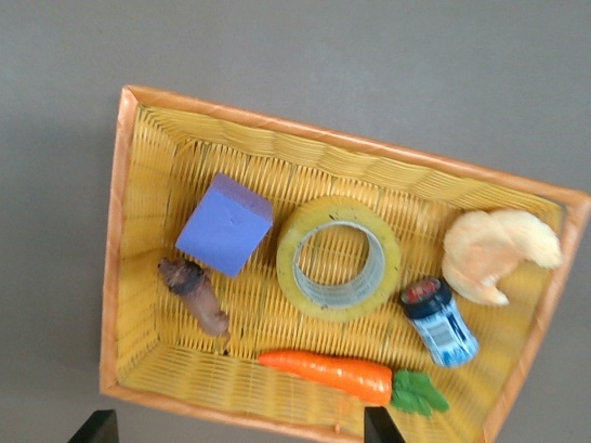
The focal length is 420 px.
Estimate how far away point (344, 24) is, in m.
0.364
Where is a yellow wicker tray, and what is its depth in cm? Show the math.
Pixel: (176, 140)
Endpoints: (107, 236), (542, 339)
Apparent size = √((542 - 107)² + (339 - 236)²) = 447 px
True size ≈ 39.9 cm
Distance = focal length × true size / apparent size = 420 × 39.9 / 447 = 37.5 cm
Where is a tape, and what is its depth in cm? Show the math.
Pixel: (350, 300)
Endpoints: (277, 258), (399, 258)
Apparent size = 399 - 277 = 122 px
True size ≈ 10.9 cm
Distance = focal length × true size / apparent size = 420 × 10.9 / 122 = 37.5 cm
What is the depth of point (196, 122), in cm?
34.1
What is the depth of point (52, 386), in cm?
47.8
